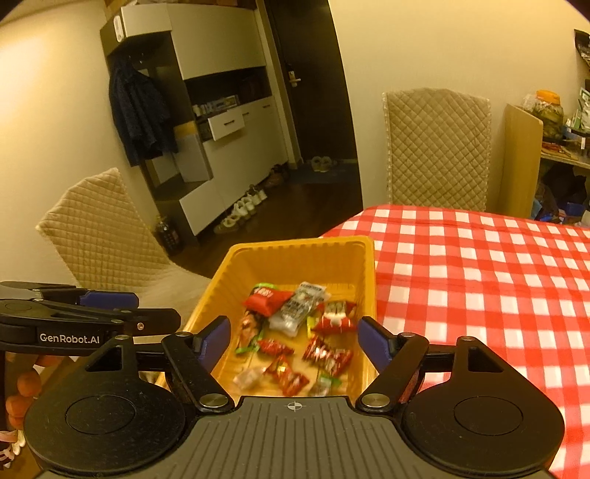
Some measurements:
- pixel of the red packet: column 264, row 297
